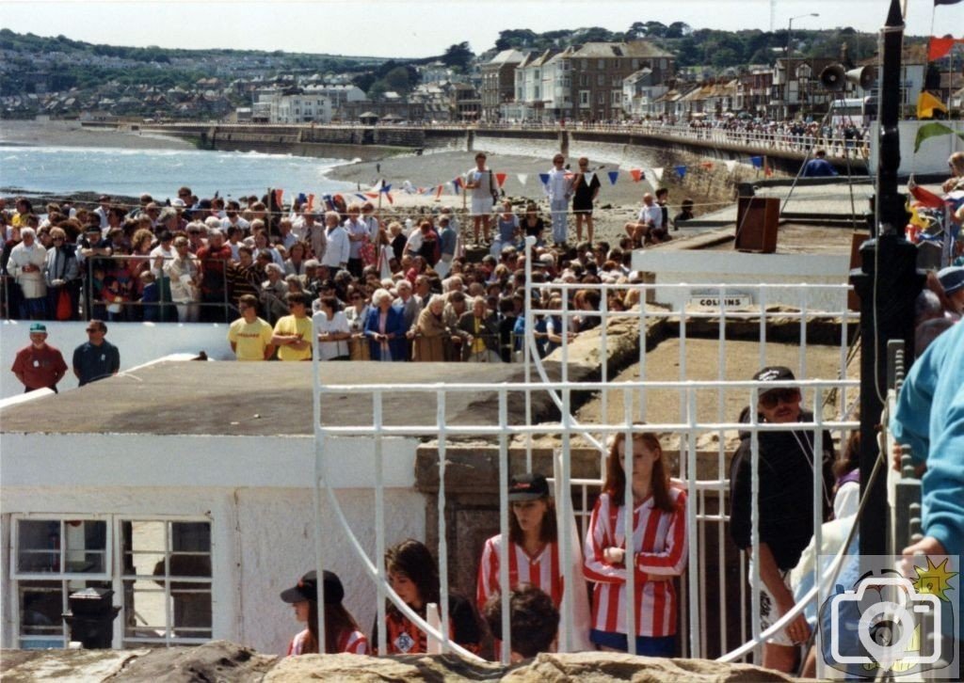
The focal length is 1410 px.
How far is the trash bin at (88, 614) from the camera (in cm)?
578.9
